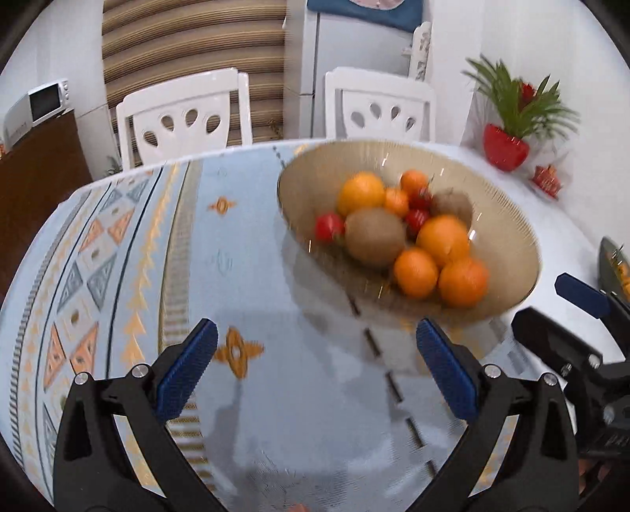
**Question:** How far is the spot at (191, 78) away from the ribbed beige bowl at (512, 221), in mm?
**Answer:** 694 millimetres

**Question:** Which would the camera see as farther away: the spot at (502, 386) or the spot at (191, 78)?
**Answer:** the spot at (191, 78)

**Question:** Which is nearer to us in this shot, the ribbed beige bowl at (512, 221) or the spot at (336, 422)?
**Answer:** the spot at (336, 422)

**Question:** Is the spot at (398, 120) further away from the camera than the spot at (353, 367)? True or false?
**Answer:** true

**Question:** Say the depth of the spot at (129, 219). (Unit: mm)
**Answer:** 278 millimetres

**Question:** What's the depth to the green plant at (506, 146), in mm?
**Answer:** 461 millimetres

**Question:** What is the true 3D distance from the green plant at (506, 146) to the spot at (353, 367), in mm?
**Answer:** 687 millimetres

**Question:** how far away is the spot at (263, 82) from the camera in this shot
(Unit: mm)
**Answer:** 1311 millimetres

